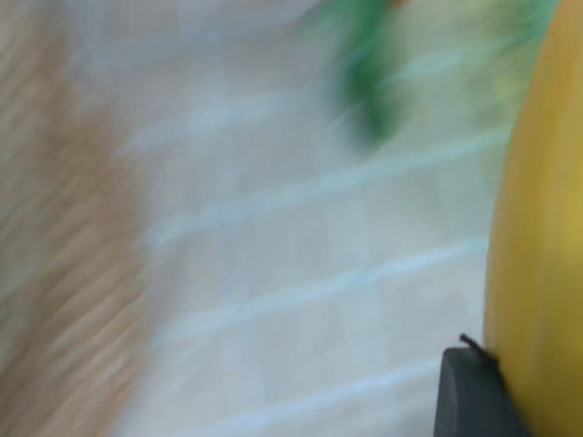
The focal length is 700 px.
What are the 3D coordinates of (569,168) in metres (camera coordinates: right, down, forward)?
(0.034, -0.006, 0.084)

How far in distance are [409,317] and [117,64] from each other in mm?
180

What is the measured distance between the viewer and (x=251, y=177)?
0.316 meters

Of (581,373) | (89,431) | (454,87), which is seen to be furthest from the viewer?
(454,87)

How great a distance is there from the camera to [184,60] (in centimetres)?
33.5

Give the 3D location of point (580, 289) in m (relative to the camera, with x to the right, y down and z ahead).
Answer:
(0.034, 0.008, 0.082)

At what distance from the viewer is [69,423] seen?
0.914 ft

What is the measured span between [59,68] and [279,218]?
0.423 ft

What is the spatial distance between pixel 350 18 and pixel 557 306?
278 mm

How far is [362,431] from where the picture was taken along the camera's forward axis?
11.00 inches

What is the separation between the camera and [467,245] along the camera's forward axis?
0.995ft

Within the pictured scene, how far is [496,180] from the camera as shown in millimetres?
312

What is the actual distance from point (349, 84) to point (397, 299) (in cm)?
10.5

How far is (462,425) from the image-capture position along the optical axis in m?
0.092

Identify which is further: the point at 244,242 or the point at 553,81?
the point at 244,242

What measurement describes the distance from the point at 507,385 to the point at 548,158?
1.24 inches

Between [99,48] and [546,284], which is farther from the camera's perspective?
[99,48]

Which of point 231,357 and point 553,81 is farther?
point 231,357

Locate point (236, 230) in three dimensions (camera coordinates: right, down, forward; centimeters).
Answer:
(-2.4, 0.5, 30.7)

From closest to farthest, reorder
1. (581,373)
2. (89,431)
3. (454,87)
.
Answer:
(581,373) → (89,431) → (454,87)

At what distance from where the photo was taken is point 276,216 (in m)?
0.309

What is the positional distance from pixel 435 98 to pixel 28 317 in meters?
0.202

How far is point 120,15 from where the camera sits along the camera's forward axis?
343 millimetres
